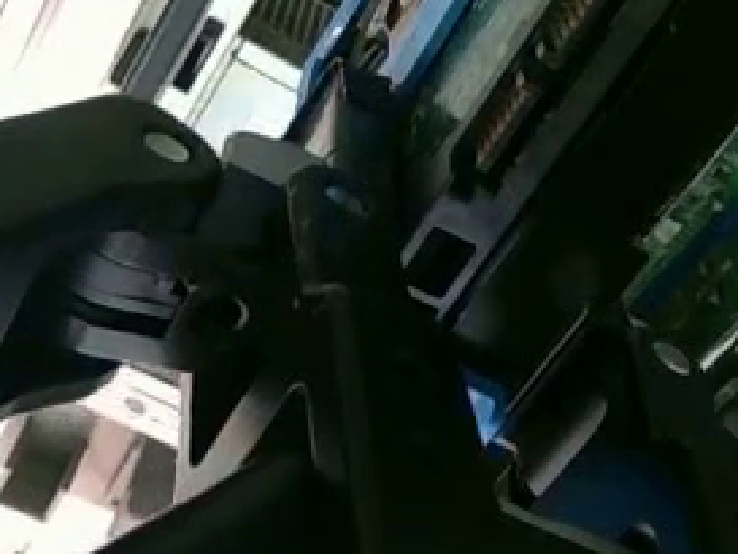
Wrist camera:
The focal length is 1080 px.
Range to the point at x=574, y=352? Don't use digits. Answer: Thirteen centimetres
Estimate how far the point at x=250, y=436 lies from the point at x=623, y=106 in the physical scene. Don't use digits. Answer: Five centimetres
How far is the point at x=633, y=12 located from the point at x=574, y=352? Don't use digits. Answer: Four centimetres
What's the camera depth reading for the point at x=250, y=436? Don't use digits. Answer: Ten centimetres
